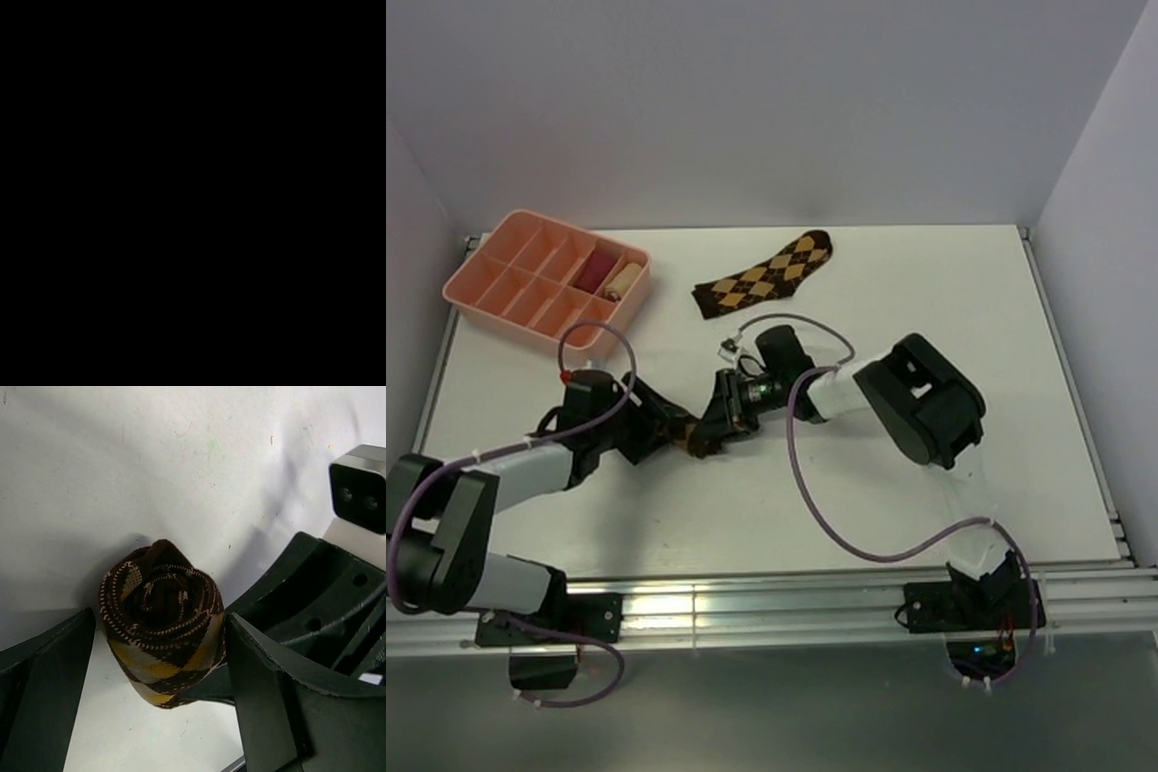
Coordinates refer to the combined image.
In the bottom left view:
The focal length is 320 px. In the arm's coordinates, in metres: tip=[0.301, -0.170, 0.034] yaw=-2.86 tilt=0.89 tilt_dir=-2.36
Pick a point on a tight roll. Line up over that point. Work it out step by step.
Tight roll: at (164, 619)
Spot straight below the gripper: (157, 618)
Gap right in the picture ~ -0.008 m, ignoring height (the point only appears right of the landing spot because of the viewpoint)
Gap up in the picture ~ 0.010 m
Picture right, in the arm's axes = (cos(yaw), sin(yaw)) = (cos(-2.86), sin(-2.86)) = (-0.961, -0.278)
Picture up, in the arm's axes = (-sin(yaw), cos(yaw)) = (0.278, -0.961)
Move = gap right * picture right + gap up * picture up = -0.008 * (-0.961, -0.278) + 0.010 * (0.278, -0.961) = (0.010, -0.007) m
Goal = tip + move = (0.301, -0.170) + (0.010, -0.007) = (0.311, -0.177) m
Distance to move = sqrt(0.010**2 + (-0.007)**2) = 0.012 m
Lined up before the move (within 0.02 m)? 0.012 < 0.02, so yes
